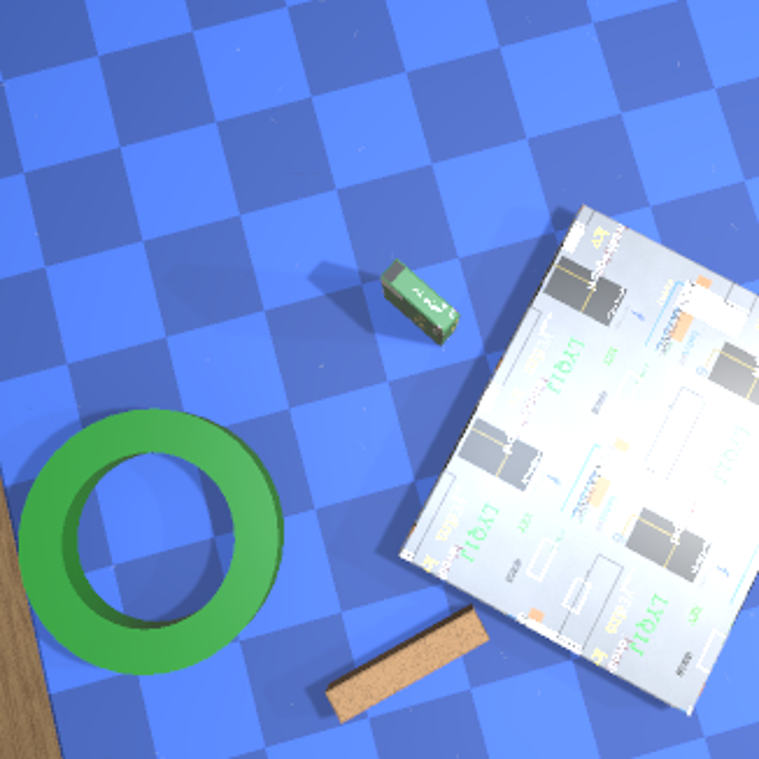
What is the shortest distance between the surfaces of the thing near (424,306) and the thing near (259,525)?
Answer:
approximately 9.3 cm
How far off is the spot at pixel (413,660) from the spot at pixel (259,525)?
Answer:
approximately 8.9 cm
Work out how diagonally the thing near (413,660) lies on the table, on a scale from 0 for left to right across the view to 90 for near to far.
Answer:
approximately 28 deg
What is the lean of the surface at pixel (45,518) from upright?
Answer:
approximately 90 deg
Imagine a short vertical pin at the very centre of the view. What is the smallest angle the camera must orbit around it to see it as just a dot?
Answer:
approximately 4 deg
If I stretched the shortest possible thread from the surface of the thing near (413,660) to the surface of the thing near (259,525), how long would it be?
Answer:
approximately 4.4 cm
